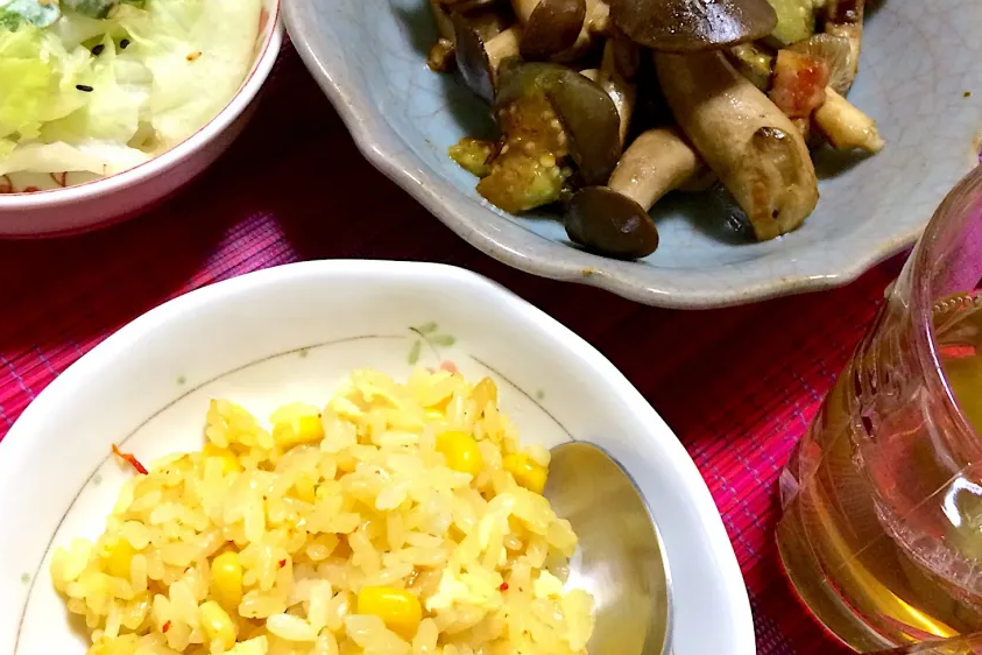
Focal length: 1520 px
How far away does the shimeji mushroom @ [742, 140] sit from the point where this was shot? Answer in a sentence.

Seen from the camera, the shimeji mushroom @ [742, 140] lies at a depth of 27.5 cm.

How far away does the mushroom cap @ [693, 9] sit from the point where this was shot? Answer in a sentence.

Seen from the camera, the mushroom cap @ [693, 9] lies at a depth of 26.3 cm.

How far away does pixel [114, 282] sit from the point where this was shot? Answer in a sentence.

Seen from the camera, pixel [114, 282] lies at a depth of 27.6 cm.

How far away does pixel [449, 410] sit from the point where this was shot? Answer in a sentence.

Seen from the camera, pixel [449, 410] lies at a depth of 25.3 cm.

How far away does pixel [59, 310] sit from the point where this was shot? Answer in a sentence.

Seen from the camera, pixel [59, 310] lies at a depth of 27.3 cm.

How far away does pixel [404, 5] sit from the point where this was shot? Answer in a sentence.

Seen from the camera, pixel [404, 5] lies at a depth of 30.1 cm.

